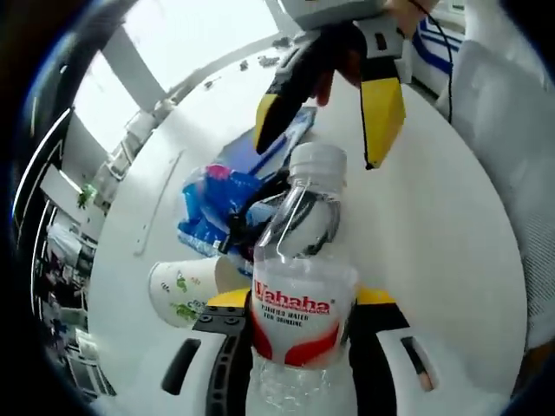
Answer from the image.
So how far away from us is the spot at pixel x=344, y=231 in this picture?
16.9 centimetres
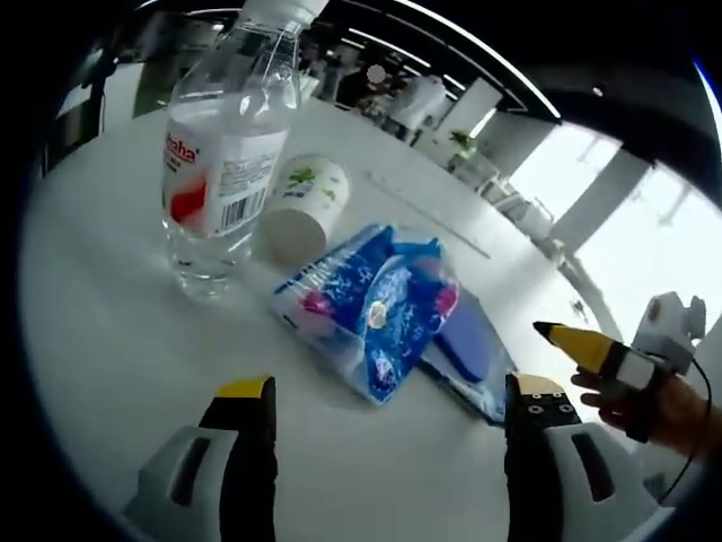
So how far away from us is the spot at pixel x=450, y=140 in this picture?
296.5 centimetres
